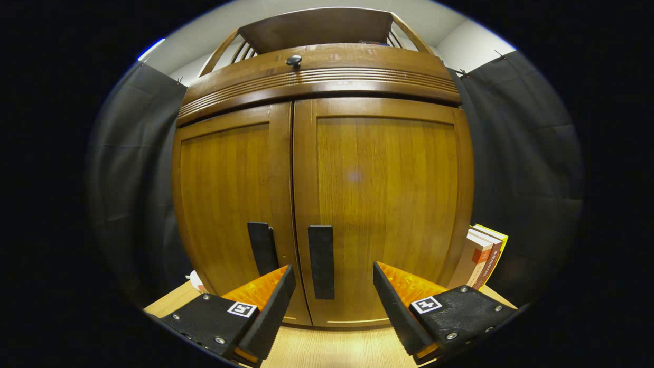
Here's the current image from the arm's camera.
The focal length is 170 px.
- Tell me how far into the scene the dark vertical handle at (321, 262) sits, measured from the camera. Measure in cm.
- 21.3 cm
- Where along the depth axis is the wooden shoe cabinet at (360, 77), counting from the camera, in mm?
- 215 mm
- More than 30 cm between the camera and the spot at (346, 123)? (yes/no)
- No
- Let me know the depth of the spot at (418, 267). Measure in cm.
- 22.5 cm
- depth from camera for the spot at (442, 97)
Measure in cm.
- 20.1 cm
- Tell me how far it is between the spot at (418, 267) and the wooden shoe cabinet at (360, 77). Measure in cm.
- 36.7 cm
